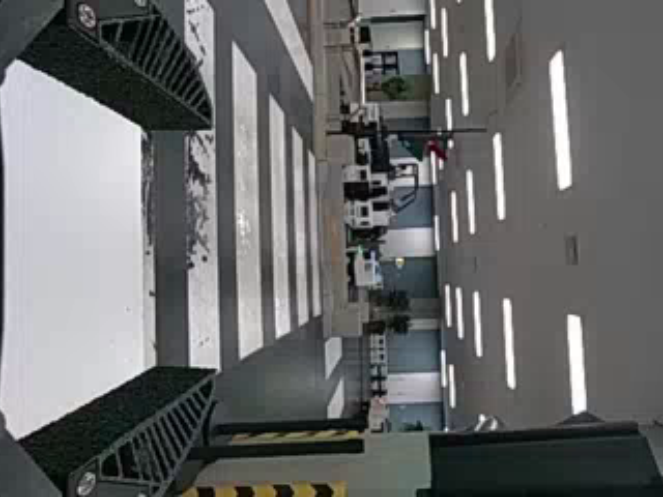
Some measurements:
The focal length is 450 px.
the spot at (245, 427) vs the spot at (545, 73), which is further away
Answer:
The spot at (545, 73)
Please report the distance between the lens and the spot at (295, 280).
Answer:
495 cm
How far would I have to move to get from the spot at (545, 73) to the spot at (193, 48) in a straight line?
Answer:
345 cm
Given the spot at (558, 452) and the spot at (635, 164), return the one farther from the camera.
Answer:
The spot at (635, 164)
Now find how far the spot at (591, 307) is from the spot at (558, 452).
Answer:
254 cm
